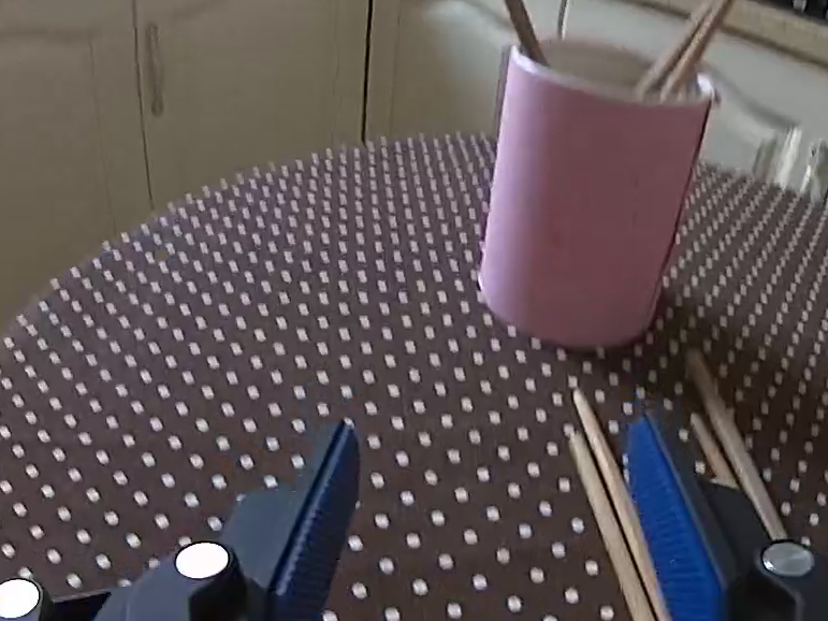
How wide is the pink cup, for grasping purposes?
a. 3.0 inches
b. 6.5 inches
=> a
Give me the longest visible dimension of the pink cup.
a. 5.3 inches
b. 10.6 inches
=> a
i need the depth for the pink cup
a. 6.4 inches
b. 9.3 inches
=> b
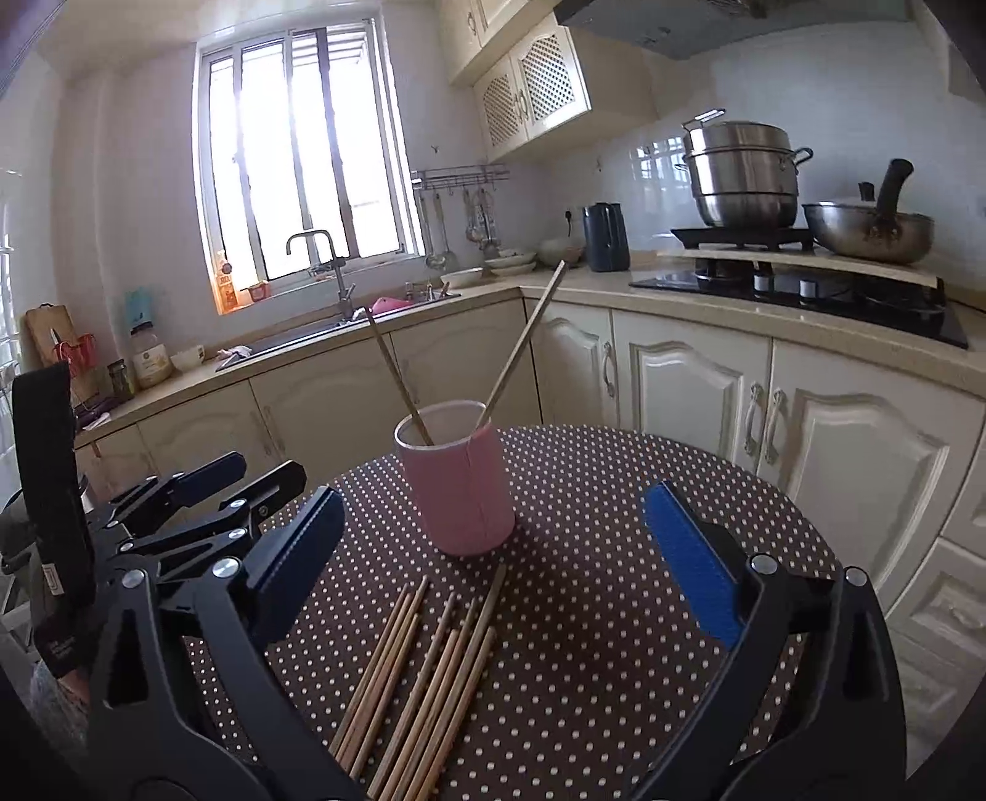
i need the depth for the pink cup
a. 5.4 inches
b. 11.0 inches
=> b
